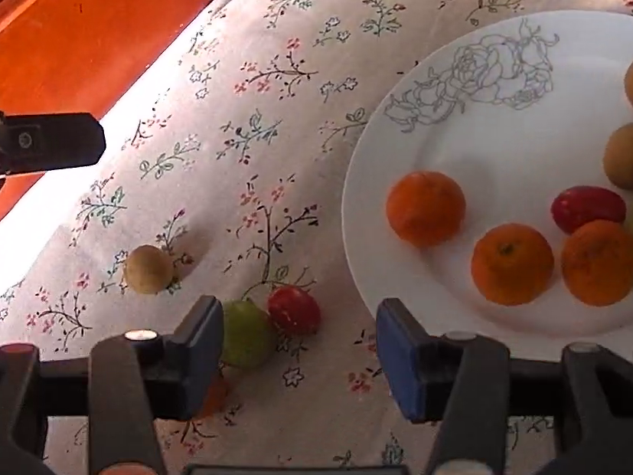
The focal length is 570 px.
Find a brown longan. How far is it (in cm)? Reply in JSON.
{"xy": [150, 269], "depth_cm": 28.0}
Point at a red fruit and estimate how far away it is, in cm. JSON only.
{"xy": [295, 309], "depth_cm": 23.9}
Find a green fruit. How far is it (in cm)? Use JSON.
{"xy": [249, 332], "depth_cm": 23.1}
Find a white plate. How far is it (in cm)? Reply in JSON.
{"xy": [456, 122], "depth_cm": 27.2}
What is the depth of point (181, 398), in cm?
9.2
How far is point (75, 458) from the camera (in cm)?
24.5
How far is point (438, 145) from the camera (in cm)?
26.8
